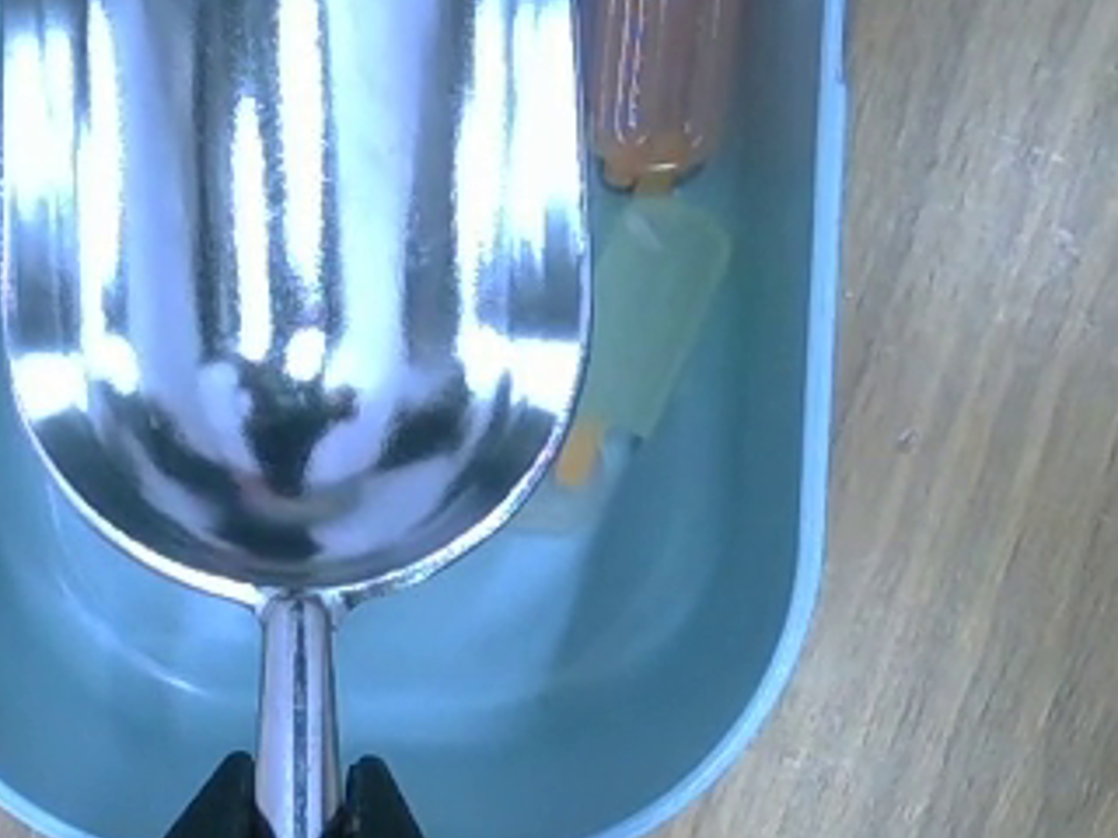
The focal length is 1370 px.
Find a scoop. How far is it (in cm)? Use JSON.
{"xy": [295, 141], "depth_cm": 11.4}
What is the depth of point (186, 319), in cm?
12.0
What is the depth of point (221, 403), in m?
0.121
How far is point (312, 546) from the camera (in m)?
0.124
